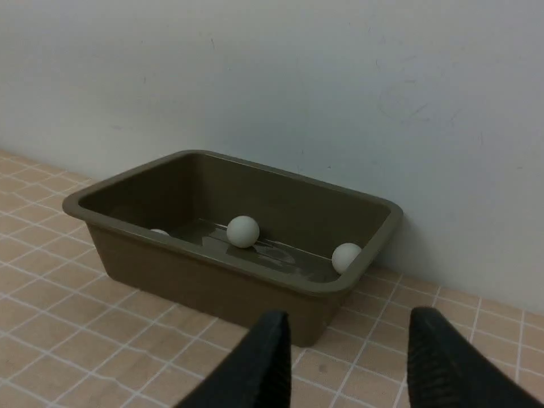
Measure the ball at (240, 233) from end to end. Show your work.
Real span ≈ 3.8 cm
Endpoints: (231, 243), (254, 220)
Apparent span = √((254 - 231)² + (243 - 220)²) = 33 px
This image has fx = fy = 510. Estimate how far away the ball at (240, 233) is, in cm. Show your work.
Distance from the camera = focal length × real span / apparent span = 510 × 3.8 / 33 = 58.7 cm
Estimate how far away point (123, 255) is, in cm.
51.2
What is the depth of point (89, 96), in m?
0.726
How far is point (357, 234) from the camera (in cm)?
62.6
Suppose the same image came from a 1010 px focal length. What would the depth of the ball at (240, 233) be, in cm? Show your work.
Distance from the camera = focal length × real span / apparent span = 1010 × 3.8 / 33 = 116.3 cm
